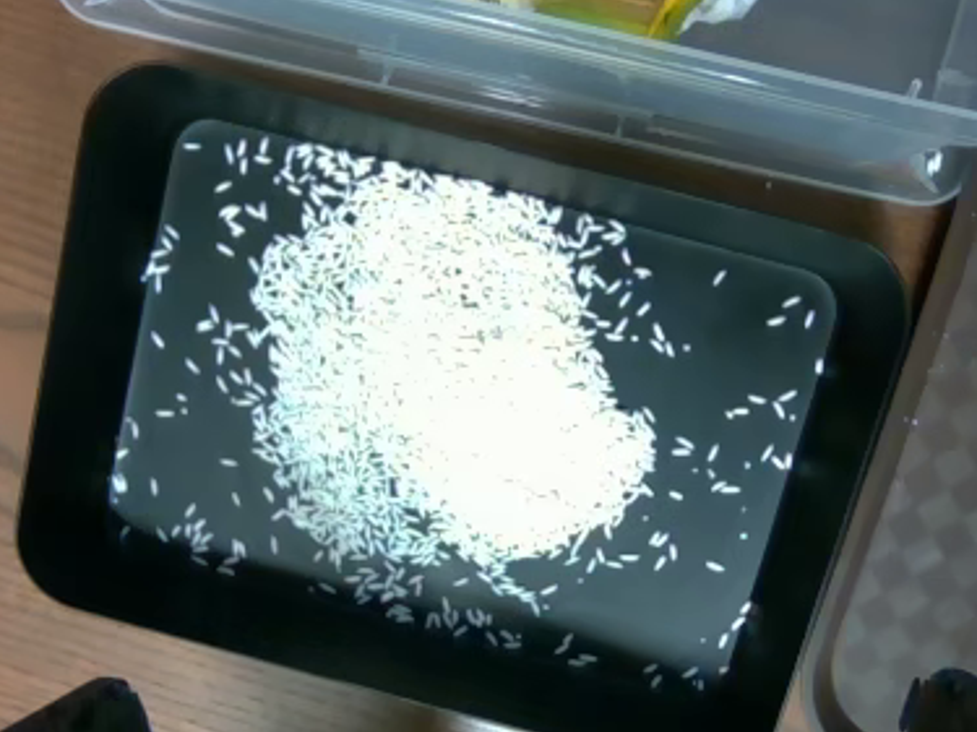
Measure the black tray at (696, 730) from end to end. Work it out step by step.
Actual span ~ 28.2 cm
Opposite edges: (56, 315), (841, 524)
Apparent span = sqrt((841 - 56)**2 + (524 - 315)**2) = 812 px
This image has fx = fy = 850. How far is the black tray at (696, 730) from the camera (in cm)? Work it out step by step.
Distance = focal length * actual span / apparent span = 850 * 28.2 / 812 = 29.5 cm
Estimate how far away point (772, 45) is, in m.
0.29
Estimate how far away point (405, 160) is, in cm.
30.1
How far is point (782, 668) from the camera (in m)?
0.30
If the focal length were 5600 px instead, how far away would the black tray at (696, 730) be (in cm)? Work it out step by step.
Distance = focal length * actual span / apparent span = 5600 * 28.2 / 812 = 194.5 cm
